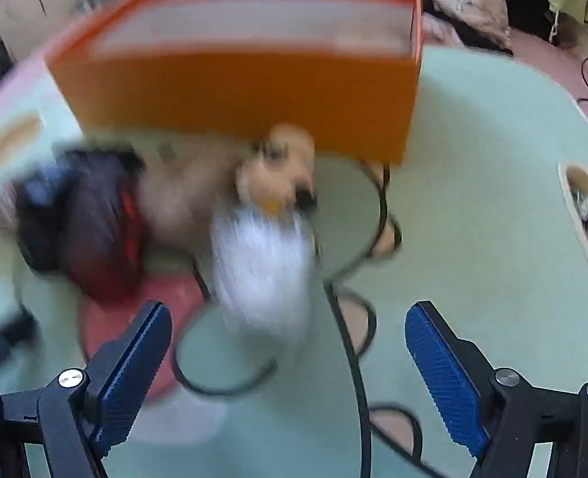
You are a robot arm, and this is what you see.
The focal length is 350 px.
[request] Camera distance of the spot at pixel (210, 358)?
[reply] Roughly 0.130 m
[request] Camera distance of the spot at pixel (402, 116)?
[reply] Roughly 0.151 m
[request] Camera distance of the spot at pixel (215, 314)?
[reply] Roughly 0.141 m
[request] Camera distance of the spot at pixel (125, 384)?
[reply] Roughly 0.074 m
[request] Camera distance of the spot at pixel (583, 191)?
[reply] Roughly 0.166 m
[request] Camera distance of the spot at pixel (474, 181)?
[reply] Roughly 0.172 m
